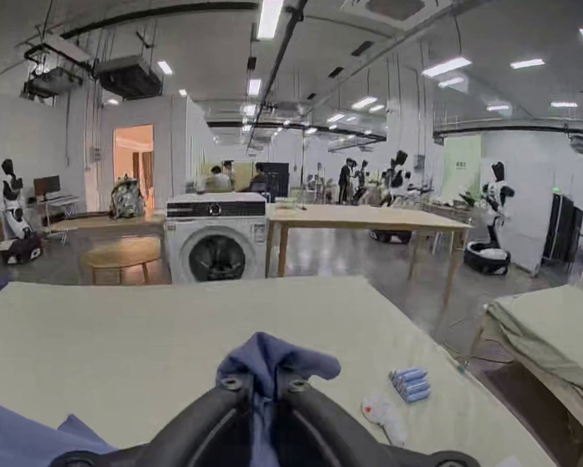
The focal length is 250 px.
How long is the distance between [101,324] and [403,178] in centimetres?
429.7

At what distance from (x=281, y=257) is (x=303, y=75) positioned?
909.7 centimetres

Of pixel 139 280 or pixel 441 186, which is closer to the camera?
pixel 139 280

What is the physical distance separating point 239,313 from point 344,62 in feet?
31.34

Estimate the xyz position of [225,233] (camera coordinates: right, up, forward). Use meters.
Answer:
(-0.382, 0.003, 1.430)

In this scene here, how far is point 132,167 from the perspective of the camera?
5.95 metres

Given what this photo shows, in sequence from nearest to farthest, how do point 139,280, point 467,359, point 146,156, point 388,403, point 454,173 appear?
point 388,403 < point 467,359 < point 139,280 < point 454,173 < point 146,156

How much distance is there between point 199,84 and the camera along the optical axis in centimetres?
758.0

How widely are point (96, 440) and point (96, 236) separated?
1.50m

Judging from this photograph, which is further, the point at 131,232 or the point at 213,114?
the point at 213,114

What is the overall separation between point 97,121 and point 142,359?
692.0 cm

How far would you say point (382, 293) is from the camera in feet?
7.56

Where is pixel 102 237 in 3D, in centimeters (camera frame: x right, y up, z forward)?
(-127.3, 0.6, 140.0)

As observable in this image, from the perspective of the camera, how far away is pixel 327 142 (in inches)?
323.73

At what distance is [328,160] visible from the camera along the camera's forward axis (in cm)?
823.6

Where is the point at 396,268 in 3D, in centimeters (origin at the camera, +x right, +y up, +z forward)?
(133.6, -41.8, 302.7)

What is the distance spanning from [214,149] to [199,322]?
8.43m

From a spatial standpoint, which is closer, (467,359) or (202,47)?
(467,359)

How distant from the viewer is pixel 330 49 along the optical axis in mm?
6748

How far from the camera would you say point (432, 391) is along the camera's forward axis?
452mm

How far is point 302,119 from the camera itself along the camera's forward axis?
845.8 centimetres

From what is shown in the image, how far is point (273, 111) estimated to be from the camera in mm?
8159

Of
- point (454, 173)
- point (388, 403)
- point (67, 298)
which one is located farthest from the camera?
point (454, 173)
